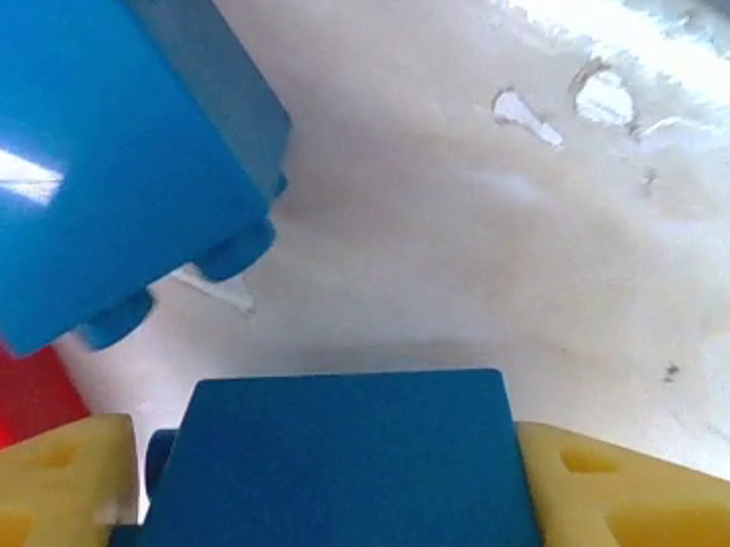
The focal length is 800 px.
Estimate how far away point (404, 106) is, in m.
0.103
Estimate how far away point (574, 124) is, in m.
0.102
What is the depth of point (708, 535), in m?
0.068
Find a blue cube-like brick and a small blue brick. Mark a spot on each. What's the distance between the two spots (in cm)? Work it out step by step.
Blue cube-like brick: pixel (37, 82), depth ≈ 7.3 cm
Small blue brick: pixel (329, 507), depth ≈ 7.8 cm
Offset in the image plane ≈ 4.9 cm
Depth offset = 7.8 − 7.3 = 0.5 cm
Straight-line distance = √(offset in the image plane² + depth offset²) = √(4.9² + 0.5²) = 4.9 cm
